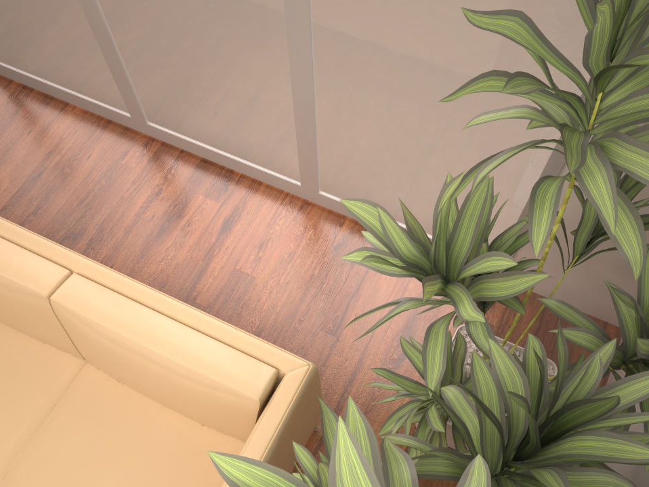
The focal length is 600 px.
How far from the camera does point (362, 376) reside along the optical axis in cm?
266

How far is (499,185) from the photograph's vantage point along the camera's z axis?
236 cm

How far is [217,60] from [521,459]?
196 cm

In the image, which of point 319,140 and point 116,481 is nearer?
point 116,481

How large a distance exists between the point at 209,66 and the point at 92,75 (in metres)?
0.87

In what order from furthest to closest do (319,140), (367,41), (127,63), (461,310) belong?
1. (127,63)
2. (319,140)
3. (367,41)
4. (461,310)

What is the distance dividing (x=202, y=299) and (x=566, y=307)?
1.77 metres

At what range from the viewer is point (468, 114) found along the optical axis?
214cm

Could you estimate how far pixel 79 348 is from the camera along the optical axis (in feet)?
7.16

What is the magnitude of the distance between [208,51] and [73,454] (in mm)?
1657

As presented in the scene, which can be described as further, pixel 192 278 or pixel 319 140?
pixel 192 278

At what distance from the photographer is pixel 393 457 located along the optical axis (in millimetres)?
1070

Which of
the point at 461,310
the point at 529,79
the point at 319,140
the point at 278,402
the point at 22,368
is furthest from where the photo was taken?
the point at 319,140

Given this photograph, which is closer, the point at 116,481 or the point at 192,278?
the point at 116,481

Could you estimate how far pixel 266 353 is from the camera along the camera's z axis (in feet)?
6.19

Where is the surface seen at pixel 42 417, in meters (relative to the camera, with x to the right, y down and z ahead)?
(-1.06, 0.65, 2.20)

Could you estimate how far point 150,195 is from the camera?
317 centimetres

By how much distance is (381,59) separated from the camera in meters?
2.13

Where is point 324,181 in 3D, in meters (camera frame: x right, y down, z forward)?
(0.00, -0.29, 2.91)

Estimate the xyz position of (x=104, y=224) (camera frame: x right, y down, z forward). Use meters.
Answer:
(-1.13, -0.10, 3.09)

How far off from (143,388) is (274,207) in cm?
131

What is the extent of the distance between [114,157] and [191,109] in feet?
2.10

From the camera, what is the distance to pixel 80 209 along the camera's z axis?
10.3 feet
